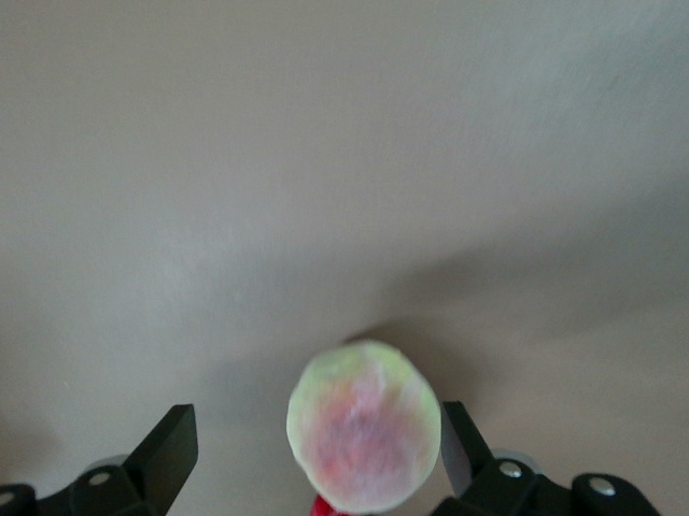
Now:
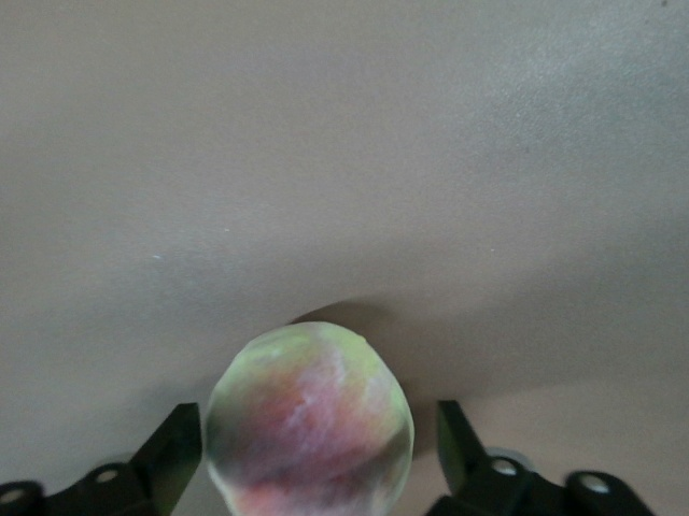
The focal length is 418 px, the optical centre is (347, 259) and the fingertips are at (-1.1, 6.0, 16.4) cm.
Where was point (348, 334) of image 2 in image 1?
[387, 349]
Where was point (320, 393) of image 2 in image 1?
[368, 396]
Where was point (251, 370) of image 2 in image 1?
[318, 382]
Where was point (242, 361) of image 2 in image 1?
[311, 375]
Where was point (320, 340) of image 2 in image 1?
[366, 356]
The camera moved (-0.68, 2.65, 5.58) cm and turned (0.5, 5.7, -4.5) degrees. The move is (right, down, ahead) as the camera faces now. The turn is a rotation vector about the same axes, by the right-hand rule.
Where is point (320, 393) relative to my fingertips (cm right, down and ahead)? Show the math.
Match in image 1: (368, 396)
Lens distortion: small
Corrected for the turn = (368, 396) rotated by (-0.5, -5.7, 4.5) degrees = (315, 400)
Parallax in y = 400 - 393 = 7 px, too small to triangulate
Estimated depth ≈ 13.5 cm
Right of the camera = (x - centre x) × depth / focal length = (320 - 347) × 13.5 / 418 = -0.9 cm
Down from the camera = (y - centre y) × depth / focal length = (393 - 259) × 13.5 / 418 = 4.3 cm
From the fingertips = (right, down, depth) - fingertips = (-0.9, 4.3, 13.5) - (-1.1, 6.0, 16.4) = (0.2, -1.7, -2.9) cm
Between the fingers? no
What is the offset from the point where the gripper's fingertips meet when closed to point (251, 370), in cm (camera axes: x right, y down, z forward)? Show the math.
Match in image 1: (318, 382)
Lens distortion: small, but there's too little parallax to triangulate reliably
Estimated depth ≈ 14.5 cm
Right of the camera = (x - centre x) × depth / focal length = (251 - 347) × 14.5 / 418 = -3.3 cm
Down from the camera = (y - centre y) × depth / focal length = (370 - 259) × 14.5 / 418 = 3.9 cm
From the fingertips = (right, down, depth) - fingertips = (-3.3, 3.9, 14.5) - (-1.1, 6.0, 16.4) = (-2.2, -2.1, -1.9) cm
Between the fingers? no
